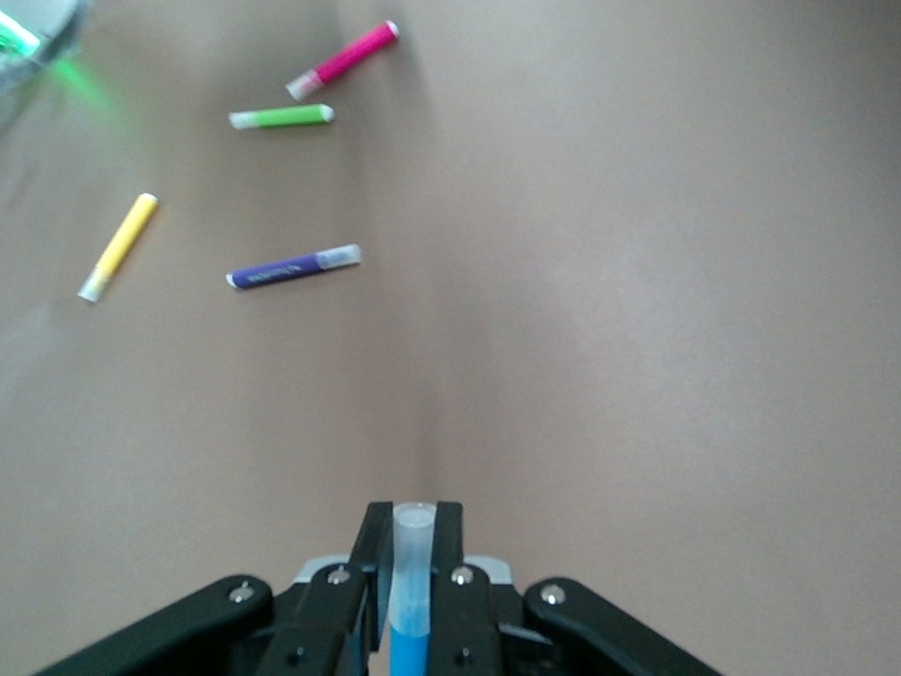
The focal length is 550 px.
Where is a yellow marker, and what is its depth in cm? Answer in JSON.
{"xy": [117, 249], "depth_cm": 58.1}
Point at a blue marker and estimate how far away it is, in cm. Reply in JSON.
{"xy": [311, 264], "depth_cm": 46.9}
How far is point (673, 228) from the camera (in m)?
0.374
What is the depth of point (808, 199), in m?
0.349
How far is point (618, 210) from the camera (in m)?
0.395
